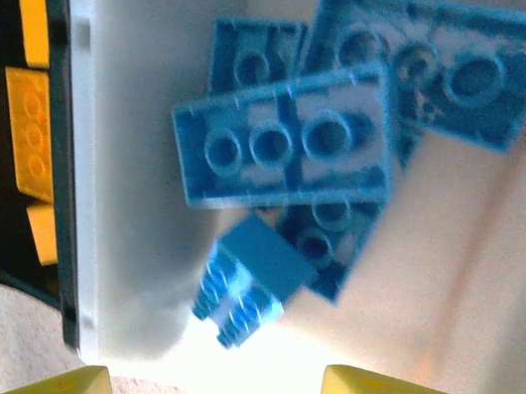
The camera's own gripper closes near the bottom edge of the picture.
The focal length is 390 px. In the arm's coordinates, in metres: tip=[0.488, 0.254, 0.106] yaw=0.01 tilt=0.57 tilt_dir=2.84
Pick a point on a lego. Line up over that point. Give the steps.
Lego: pixel (255, 52)
Going straight down, the gripper lands at: (280, 314)
Error right in the picture ≈ -0.021 m
Error up in the picture ≈ 0.083 m
Picture right, in the arm's axes = (cos(yaw), sin(yaw)) = (cos(0.01), sin(0.01)) = (1.000, 0.010)
Picture up, in the arm's axes = (-sin(yaw), cos(yaw)) = (-0.010, 1.000)
Move = error right × picture right + error up × picture up = -0.021 × (1.000, 0.010) + 0.083 × (-0.010, 1.000) = (-0.022, 0.083) m
Target = tip + move = (0.488, 0.254) + (-0.022, 0.083) = (0.466, 0.337) m
Length of the move = √((-0.022)² + 0.083²) = 0.086 m
Lined up before the move (within 0.02 m)? 0.086 ≥ 0.02, so no
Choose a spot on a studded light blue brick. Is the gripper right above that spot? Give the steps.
Studded light blue brick: pixel (255, 271)
Going straight down, the gripper lands at: (280, 314)
Error right in the picture ≈ -0.009 m
Error up in the picture ≈ 0.013 m
Picture right, in the arm's axes = (cos(yaw), sin(yaw)) = (cos(0.01), sin(0.01)) = (1.000, 0.010)
Picture up, in the arm's axes = (-sin(yaw), cos(yaw)) = (-0.010, 1.000)
Move = error right × picture right + error up × picture up = -0.009 × (1.000, 0.010) + 0.013 × (-0.010, 1.000) = (-0.009, 0.013) m
Target = tip + move = (0.488, 0.254) + (-0.009, 0.013) = (0.479, 0.267) m
Length of the move = √((-0.009)² + 0.013²) = 0.016 m
Lined up (within 0.02 m)? 0.016 < 0.02, so yes
